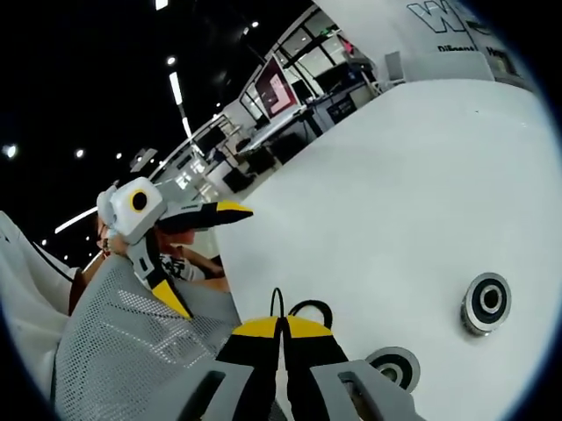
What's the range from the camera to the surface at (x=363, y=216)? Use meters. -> That's 0.20 m.
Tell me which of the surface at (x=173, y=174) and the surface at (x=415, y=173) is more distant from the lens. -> I'd go with the surface at (x=173, y=174).
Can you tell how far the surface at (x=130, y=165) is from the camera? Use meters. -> It's about 3.26 m away.
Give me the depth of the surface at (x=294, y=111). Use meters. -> About 0.56 m from the camera.
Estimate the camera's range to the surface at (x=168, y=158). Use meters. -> That's 4.40 m.
